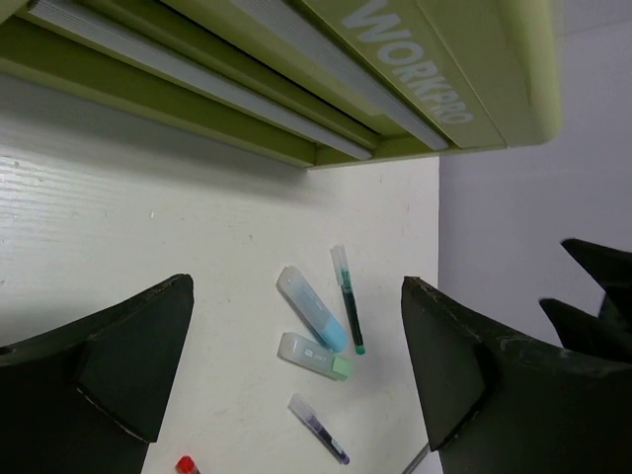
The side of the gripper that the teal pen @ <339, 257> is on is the right.
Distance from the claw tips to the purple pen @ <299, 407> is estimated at 0.26 m.
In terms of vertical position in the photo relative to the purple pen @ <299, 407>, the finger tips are further up.
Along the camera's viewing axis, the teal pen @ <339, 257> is 0.42 m out.
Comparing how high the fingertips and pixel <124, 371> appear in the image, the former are higher.
